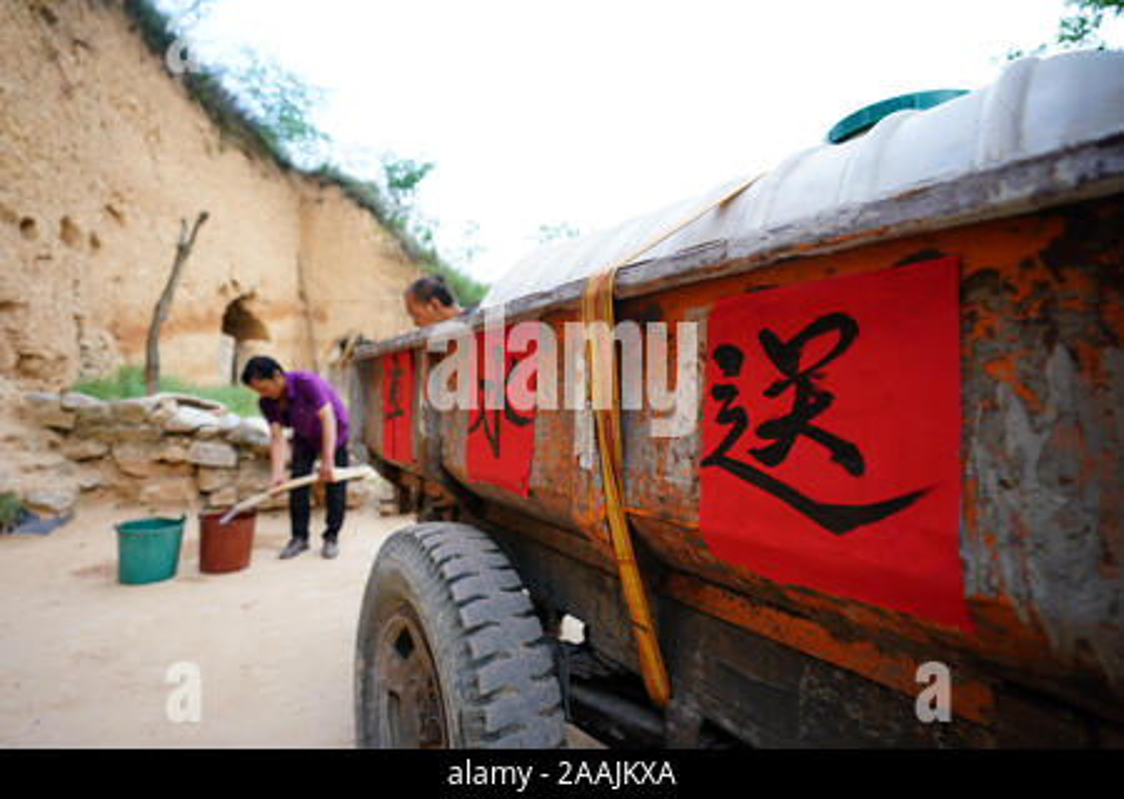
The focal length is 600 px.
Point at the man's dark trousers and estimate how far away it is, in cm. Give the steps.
Pixel: (330, 495)
Endpoints: (315, 450), (325, 540)
Span in the image = √((325 − 315)² + (540 − 450)²) = 91 px
Actual span ≈ 62.5 cm
Distance = focal length × actual span / span in the image = 600 × 62.5 / 91 = 412.1 cm
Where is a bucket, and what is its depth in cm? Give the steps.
Pixel: (148, 550)
Endpoints: (118, 578), (186, 518)
Span in the image = √((186 − 118)² + (578 − 518)²) = 91 px
Actual span ≈ 50.5 cm
Distance = focal length × actual span / span in the image = 600 × 50.5 / 91 = 333.0 cm
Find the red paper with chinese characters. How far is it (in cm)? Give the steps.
Pixel: (840, 438)
Endpoints: (825, 280), (852, 598)
Span in the image = √((852 − 825)² + (598 − 280)²) = 319 px
Actual span ≈ 47.8 cm
Distance = focal length × actual span / span in the image = 600 × 47.8 / 319 = 89.9 cm
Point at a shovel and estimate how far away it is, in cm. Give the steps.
Pixel: (295, 485)
Endpoints: (223, 515), (370, 468)
Span in the image = √((370 − 223)² + (515 − 468)²) = 154 px
Actual span ≈ 97.5 cm
Distance = focal length × actual span / span in the image = 600 × 97.5 / 154 = 379.9 cm
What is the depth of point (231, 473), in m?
5.219
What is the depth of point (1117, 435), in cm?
74.7
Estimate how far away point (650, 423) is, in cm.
108.7
